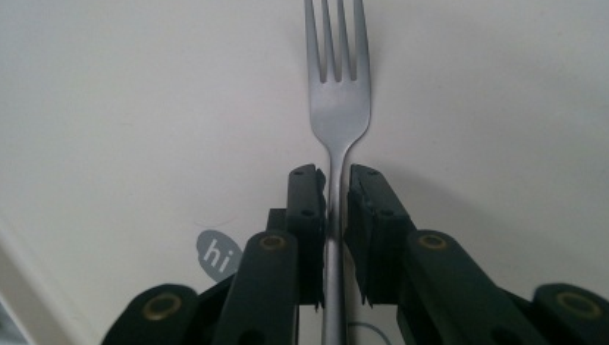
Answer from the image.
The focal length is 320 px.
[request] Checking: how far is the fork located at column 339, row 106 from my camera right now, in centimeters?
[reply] Roughly 12.6cm from the viewpoint.
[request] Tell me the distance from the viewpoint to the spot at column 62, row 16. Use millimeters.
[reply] Around 175mm.
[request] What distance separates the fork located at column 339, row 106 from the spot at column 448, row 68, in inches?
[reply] roughly 1.6in
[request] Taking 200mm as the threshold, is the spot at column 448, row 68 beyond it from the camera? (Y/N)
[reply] N
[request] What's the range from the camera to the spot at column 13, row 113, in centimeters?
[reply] 17.8cm from the camera.
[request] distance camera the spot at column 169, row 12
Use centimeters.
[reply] 15.4cm.
